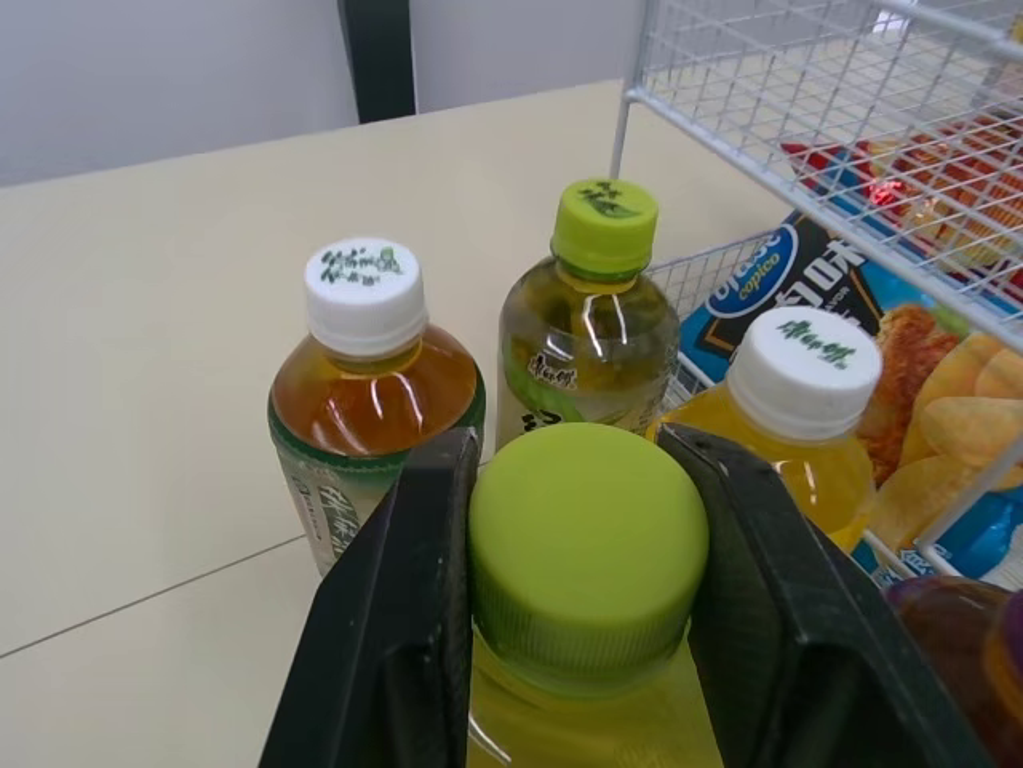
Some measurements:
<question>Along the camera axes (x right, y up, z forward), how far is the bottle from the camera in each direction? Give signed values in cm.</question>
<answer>(-3.6, 0.2, 16.8)</answer>
